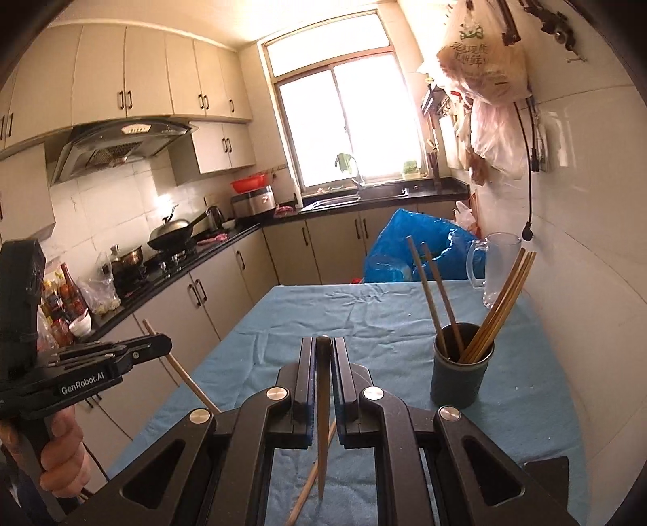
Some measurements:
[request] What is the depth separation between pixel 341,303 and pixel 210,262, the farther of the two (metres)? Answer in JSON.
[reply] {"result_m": 0.69}
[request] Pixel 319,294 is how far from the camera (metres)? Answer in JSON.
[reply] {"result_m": 0.67}
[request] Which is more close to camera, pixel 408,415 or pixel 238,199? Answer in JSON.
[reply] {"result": "pixel 408,415"}
